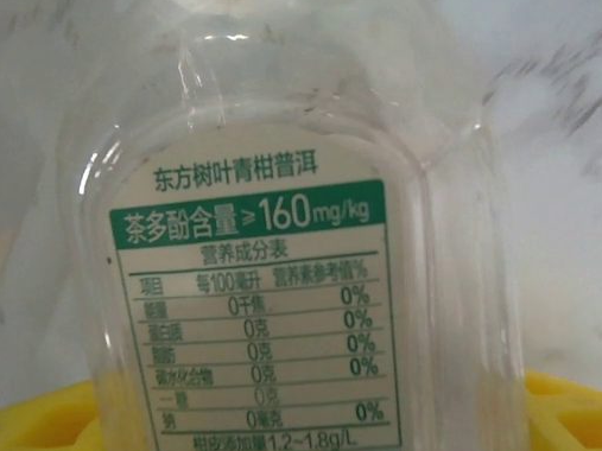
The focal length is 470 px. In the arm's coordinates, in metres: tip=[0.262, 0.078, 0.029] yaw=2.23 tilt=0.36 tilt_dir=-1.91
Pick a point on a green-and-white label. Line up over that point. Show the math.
Green-and-white label: at (280, 274)
Going straight down, the gripper lands at: (359, 343)
Error right in the image ≈ -0.001 m
Error up in the image ≈ 0.031 m
Image right, in the arm's axes = (cos(yaw), sin(yaw)) = (cos(2.23), sin(2.23)) = (-0.612, 0.790)
Image up, in the arm's axes = (-sin(yaw), cos(yaw)) = (-0.790, -0.612)
Move = error right × image right + error up × image up = -0.001 × (-0.612, 0.790) + 0.031 × (-0.790, -0.612) = (-0.024, -0.020) m
Goal = tip + move = (0.262, 0.078) + (-0.024, -0.020) = (0.238, 0.058) m
Distance to move = √((-0.024)² + (-0.020)²) = 0.031 m
Lined up to begin with (within 0.02 m)? 0.031 ≥ 0.02, so no
